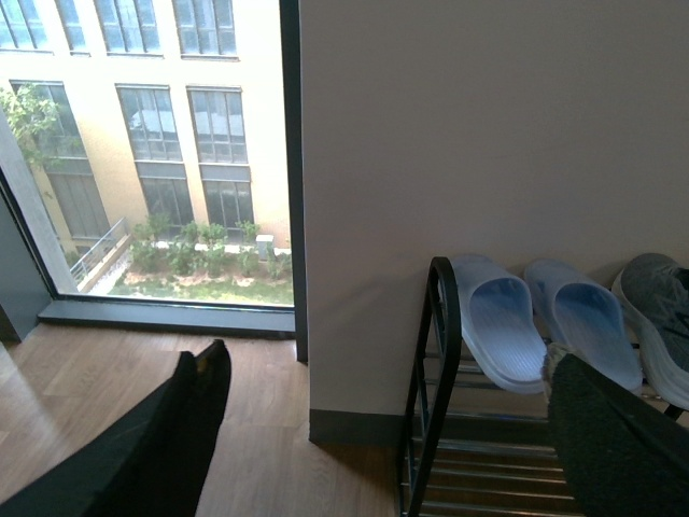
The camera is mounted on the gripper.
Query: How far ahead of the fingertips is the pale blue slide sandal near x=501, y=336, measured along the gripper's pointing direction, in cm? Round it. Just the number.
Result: 28
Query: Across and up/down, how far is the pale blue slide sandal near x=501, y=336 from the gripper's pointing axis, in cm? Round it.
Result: 16 to the right, 23 down
